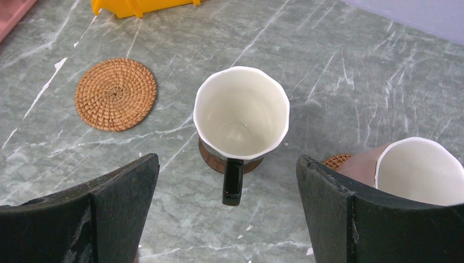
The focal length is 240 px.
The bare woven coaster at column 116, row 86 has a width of 10.6 centimeters.
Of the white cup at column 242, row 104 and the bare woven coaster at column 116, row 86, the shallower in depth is the white cup.
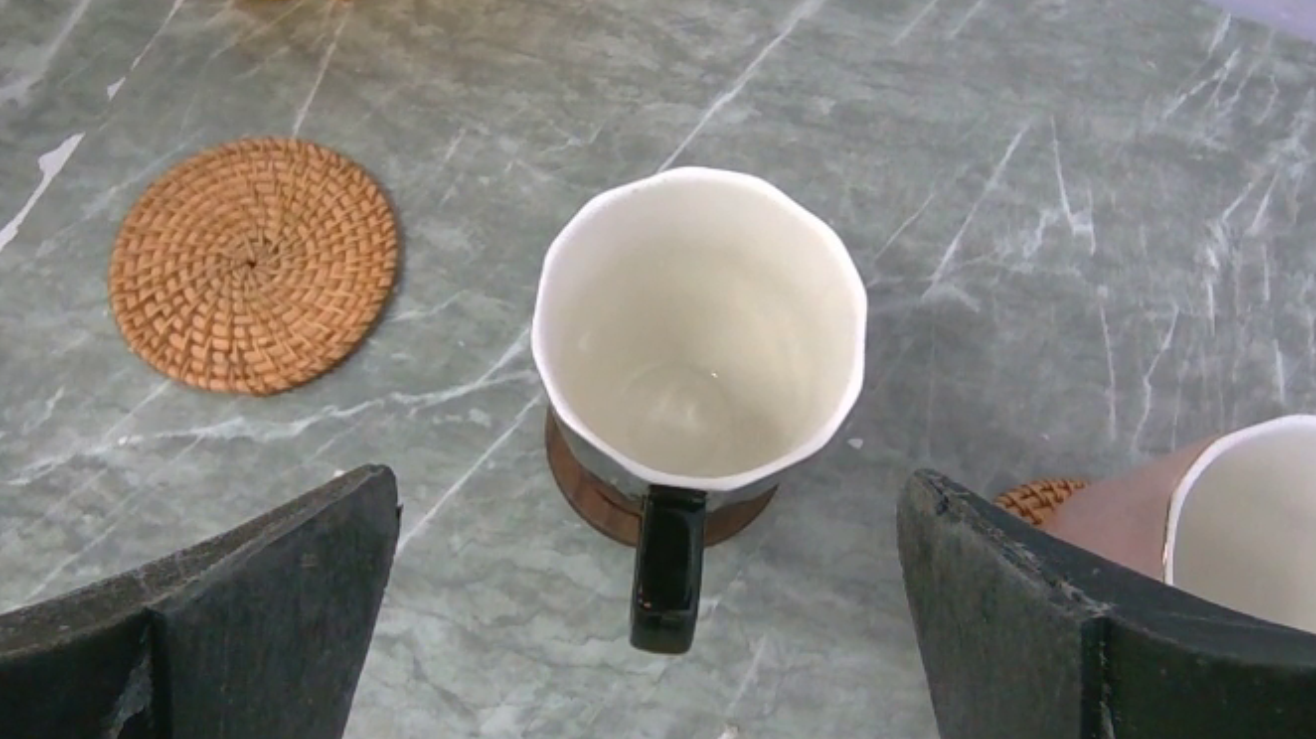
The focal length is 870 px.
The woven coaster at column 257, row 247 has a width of 10.7 centimeters.
